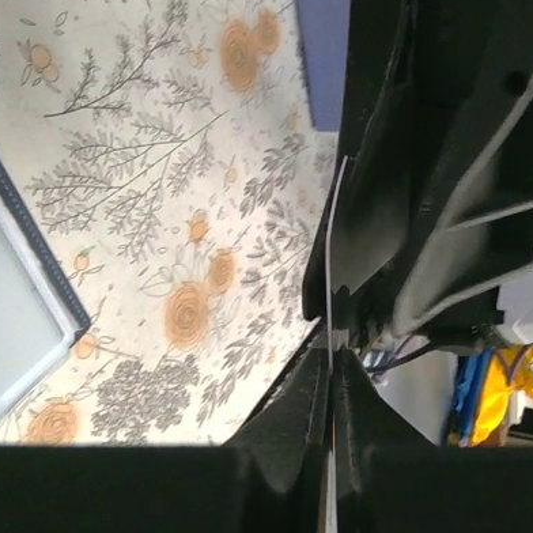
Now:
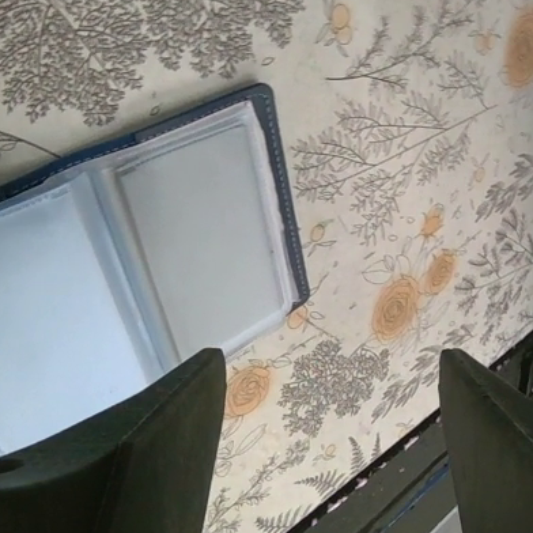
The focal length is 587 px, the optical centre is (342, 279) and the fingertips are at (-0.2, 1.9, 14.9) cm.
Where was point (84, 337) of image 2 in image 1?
out of view
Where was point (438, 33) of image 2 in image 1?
[148, 56]
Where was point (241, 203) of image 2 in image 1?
out of view
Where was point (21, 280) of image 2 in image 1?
out of view
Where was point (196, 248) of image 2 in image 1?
out of view
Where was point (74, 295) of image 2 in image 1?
out of view
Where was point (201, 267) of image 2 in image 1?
out of view
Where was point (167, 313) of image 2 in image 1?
out of view
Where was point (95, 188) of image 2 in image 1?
out of view
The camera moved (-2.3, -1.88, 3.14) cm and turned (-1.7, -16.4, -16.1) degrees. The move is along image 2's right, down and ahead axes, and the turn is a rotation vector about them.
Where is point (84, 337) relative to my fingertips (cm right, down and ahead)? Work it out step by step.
Match in image 1: out of view, so can't triangulate
Depth ≈ 19.9 cm
Right of the camera = (x − centre x) × depth / focal length = (84 − 342) × 19.9 / 587 = -8.7 cm
Down from the camera = (y − centre y) × depth / focal length = (337 − 279) × 19.9 / 587 = 2.0 cm
Offset = (right, down, depth) − fingertips = (-8.7, 2.0, 19.9) − (-0.2, 1.9, 14.9) = (-8.5, 0.1, 5.0) cm
Is that point where the fingertips would close? no
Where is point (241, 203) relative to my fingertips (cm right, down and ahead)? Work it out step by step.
Match in image 1: out of view, so can't triangulate
Depth ≈ 22.4 cm
Right of the camera = (x − centre x) × depth / focal length = (241 − 342) × 22.4 / 587 = -3.9 cm
Down from the camera = (y − centre y) × depth / focal length = (203 − 279) × 22.4 / 587 = -2.9 cm
Offset = (right, down, depth) − fingertips = (-3.9, -2.9, 22.4) − (-0.2, 1.9, 14.9) = (-3.7, -4.8, 7.5) cm
Is that point where the fingertips would close? no
